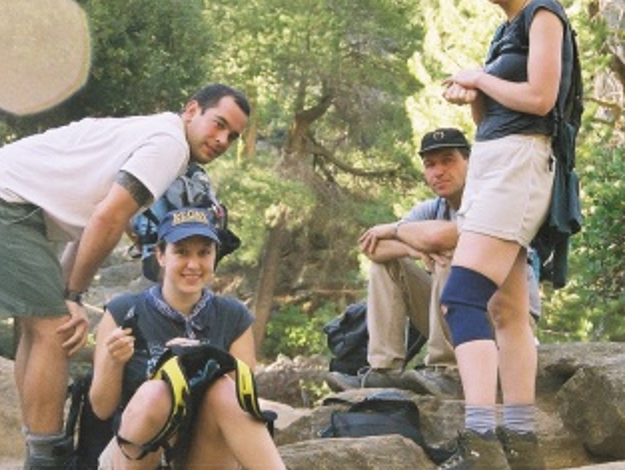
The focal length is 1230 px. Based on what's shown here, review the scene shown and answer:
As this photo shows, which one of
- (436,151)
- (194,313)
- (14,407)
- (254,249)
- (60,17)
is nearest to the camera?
(194,313)

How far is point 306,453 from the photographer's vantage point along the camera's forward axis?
4815 mm

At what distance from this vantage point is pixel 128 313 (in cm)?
424

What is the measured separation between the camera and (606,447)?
17.9ft

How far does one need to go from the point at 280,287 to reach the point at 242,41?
537 cm

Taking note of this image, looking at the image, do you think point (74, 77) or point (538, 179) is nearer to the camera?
point (538, 179)

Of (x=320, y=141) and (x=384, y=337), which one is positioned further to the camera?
(x=320, y=141)

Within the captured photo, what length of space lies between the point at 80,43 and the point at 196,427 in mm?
13650

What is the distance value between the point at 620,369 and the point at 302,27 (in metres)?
20.9

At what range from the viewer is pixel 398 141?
81.9ft

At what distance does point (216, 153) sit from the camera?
182 inches

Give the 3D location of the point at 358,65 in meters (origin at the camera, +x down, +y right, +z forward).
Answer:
(-3.66, 0.99, 26.50)

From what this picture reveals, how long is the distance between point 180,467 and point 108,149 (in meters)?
1.23

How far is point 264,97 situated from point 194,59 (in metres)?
7.64

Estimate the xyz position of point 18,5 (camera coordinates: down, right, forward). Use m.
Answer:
(-2.87, -3.66, 15.36)

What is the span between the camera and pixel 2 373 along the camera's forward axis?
771 centimetres

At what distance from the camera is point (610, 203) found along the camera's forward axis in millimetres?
8168

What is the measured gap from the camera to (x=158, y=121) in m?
4.55

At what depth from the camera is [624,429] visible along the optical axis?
5.32 m

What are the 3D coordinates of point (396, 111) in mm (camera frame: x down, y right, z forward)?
(-2594, 1757, 25768)

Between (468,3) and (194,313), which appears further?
(468,3)

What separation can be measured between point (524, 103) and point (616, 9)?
1625 centimetres

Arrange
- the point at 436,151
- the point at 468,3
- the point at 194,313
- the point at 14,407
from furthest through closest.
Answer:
1. the point at 468,3
2. the point at 14,407
3. the point at 436,151
4. the point at 194,313
